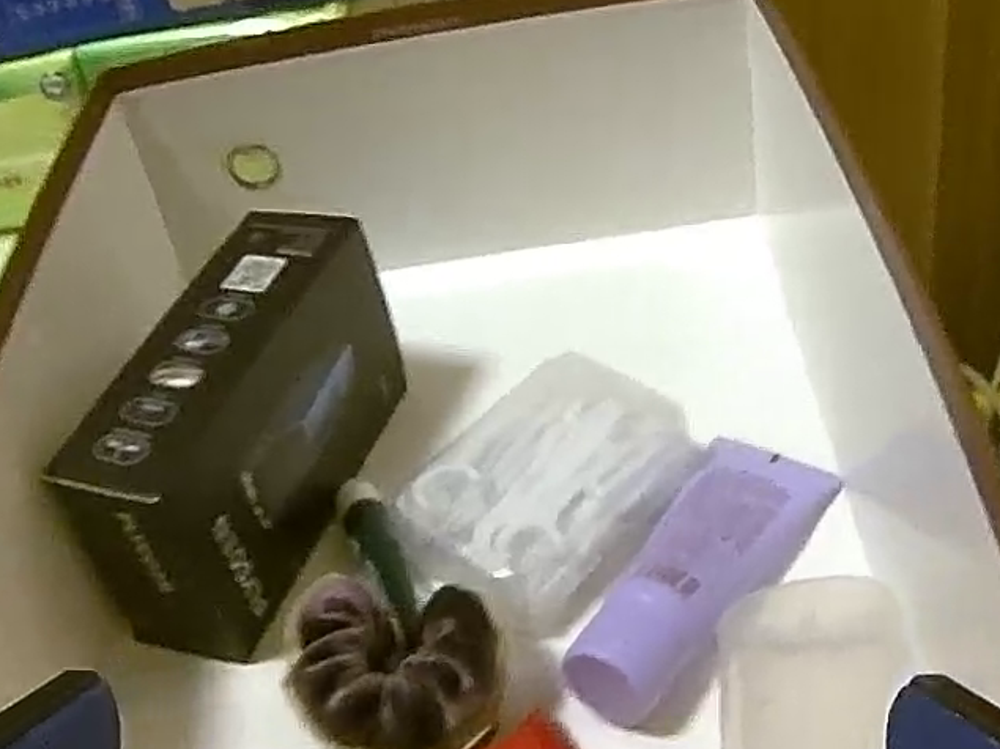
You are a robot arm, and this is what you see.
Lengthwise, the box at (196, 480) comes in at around 14.3 cm.
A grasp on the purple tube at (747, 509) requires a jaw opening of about 3.1 cm.
